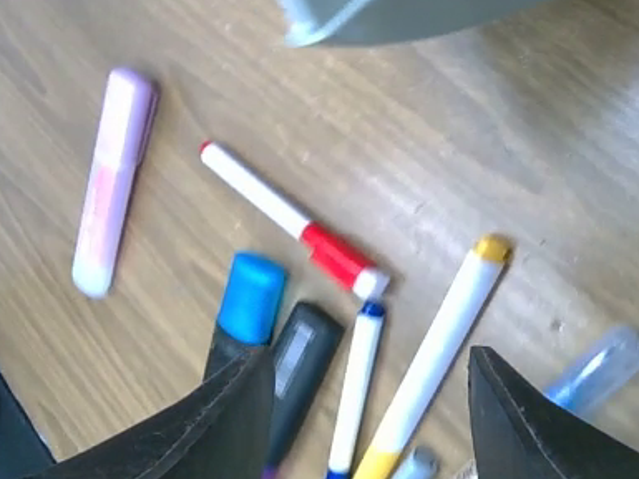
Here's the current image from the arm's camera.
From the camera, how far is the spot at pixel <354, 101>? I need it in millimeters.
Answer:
261mm.
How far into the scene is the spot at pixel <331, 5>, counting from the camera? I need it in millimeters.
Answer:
155mm.
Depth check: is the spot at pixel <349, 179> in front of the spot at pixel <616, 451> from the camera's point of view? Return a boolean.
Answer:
False
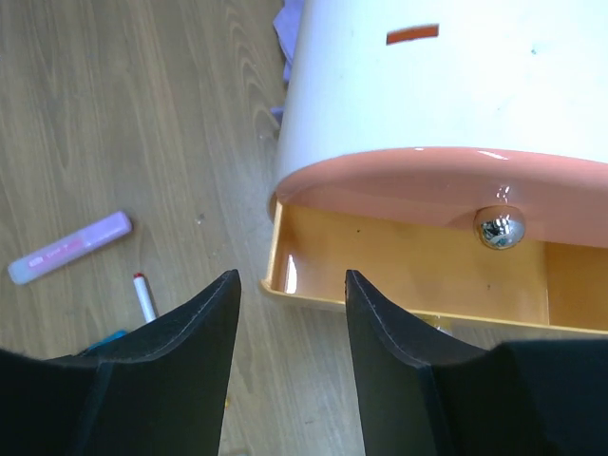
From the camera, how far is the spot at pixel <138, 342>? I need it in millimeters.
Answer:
79mm.
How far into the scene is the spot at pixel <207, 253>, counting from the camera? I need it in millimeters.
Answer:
376mm.
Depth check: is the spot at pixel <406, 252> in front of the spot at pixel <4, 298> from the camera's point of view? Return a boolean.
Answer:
True
